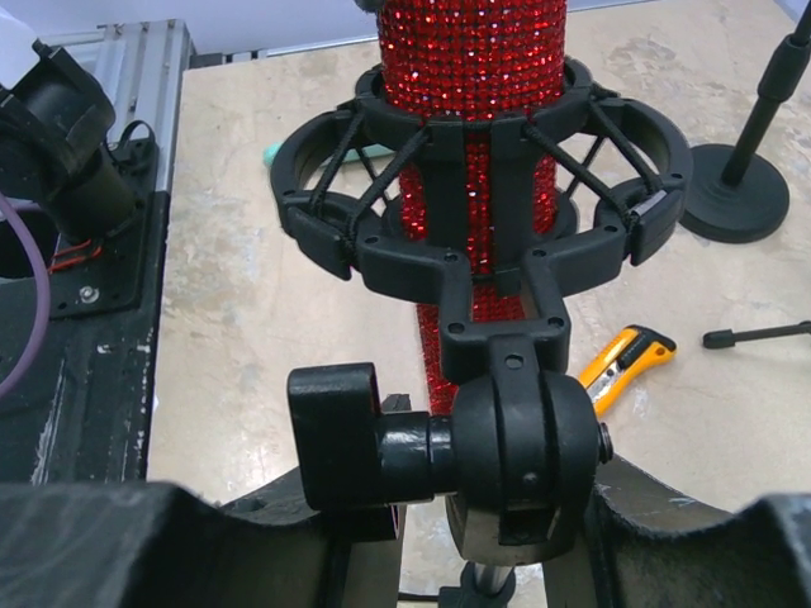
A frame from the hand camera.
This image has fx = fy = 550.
### To push the yellow utility knife at (641,348) away from the sparkly red microphone at (474,57), which side of the yellow utility knife at (641,348) does my hand go on, left or right, from the camera's view?
left

### From the viewpoint of someone looking back toward the camera, is the yellow utility knife at (641,348) left of the sparkly red microphone at (474,57)?
yes

### With depth measured from the camera, does `depth(the yellow utility knife at (641,348)) > depth(the sparkly red microphone at (474,57))` hold?
yes

### In a per-half count of items, which half's total, right or left, does the small stand at (739,193) add to?
right

### If the photo were rotated 360 degrees, which side would the small stand at (739,193) end up on, left or right?
right

